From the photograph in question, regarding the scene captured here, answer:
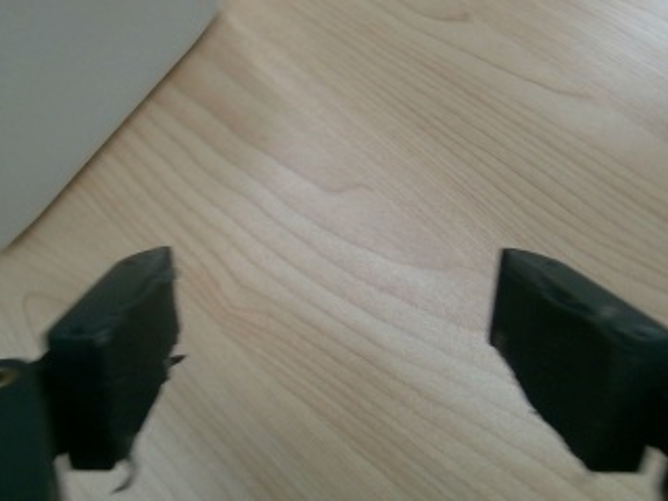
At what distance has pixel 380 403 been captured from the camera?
6.92 inches

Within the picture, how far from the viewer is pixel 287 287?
0.603 feet

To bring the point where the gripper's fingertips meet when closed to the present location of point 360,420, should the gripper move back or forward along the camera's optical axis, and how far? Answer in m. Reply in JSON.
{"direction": "forward", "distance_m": 0.061}

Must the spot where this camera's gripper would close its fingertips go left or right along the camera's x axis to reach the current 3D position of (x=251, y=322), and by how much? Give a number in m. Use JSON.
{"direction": "left", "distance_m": 0.033}

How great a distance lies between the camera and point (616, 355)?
0.07 metres

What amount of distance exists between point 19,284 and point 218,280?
0.276 feet

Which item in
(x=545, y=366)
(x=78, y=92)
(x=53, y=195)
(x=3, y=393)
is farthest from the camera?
(x=53, y=195)

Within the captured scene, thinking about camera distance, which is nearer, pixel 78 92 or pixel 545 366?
pixel 545 366

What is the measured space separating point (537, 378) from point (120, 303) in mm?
75

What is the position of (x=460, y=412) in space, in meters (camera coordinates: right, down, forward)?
(0.048, 0.062, 0.177)

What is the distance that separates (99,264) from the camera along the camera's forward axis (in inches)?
7.19

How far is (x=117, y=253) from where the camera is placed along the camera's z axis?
184 millimetres

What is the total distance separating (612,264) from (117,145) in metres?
0.21

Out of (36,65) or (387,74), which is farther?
(387,74)

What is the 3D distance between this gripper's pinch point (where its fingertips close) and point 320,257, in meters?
0.07

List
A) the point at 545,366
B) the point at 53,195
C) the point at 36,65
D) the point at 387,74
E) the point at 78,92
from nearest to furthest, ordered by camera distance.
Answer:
the point at 545,366 < the point at 36,65 < the point at 78,92 < the point at 53,195 < the point at 387,74

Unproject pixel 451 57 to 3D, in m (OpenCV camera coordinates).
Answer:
(0.053, -0.088, 0.210)

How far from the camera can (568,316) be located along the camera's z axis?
76 mm

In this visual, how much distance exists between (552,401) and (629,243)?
0.14 metres

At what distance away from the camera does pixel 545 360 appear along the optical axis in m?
0.08

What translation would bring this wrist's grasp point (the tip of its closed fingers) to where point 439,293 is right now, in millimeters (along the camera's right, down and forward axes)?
(42, 11, 74)

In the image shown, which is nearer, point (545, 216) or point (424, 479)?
point (424, 479)

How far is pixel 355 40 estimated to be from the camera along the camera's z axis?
210mm

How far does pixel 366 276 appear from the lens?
186mm

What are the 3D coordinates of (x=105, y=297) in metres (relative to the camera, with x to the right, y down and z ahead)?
(-0.038, 0.008, 0.073)

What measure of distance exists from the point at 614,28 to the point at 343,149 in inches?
5.43

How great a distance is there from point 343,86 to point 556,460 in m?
0.17
